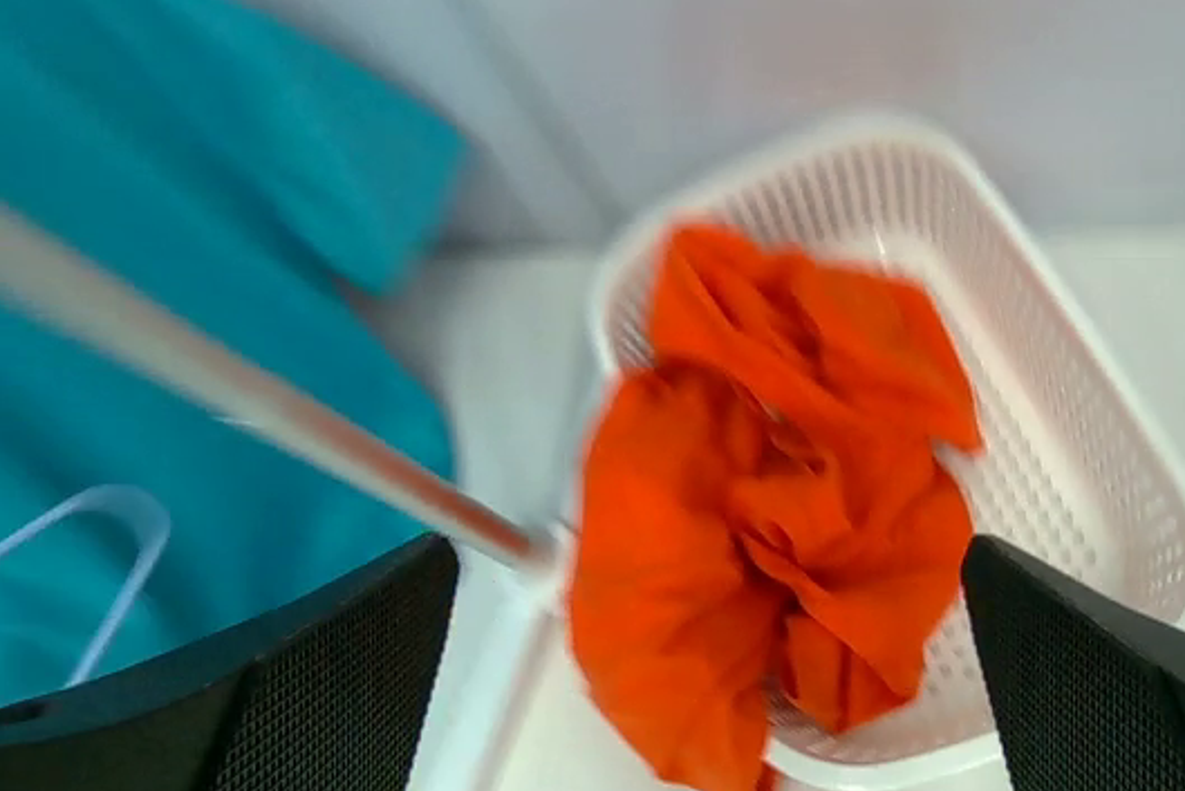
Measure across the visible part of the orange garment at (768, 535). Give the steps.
True size ≈ 29.3 cm
Edges: (695, 788), (846, 269)
Size in the image = √((846 - 695)² + (788 - 269)²) = 541 px
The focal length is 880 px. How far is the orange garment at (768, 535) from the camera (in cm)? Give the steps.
Depth = focal length × true size / size in the image = 880 × 29.3 / 541 = 47.7 cm
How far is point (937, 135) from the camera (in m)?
0.512
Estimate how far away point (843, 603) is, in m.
0.429
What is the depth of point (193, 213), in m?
0.467
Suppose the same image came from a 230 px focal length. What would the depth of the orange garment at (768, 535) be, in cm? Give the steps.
Depth = focal length × true size / size in the image = 230 × 29.3 / 541 = 12.5 cm
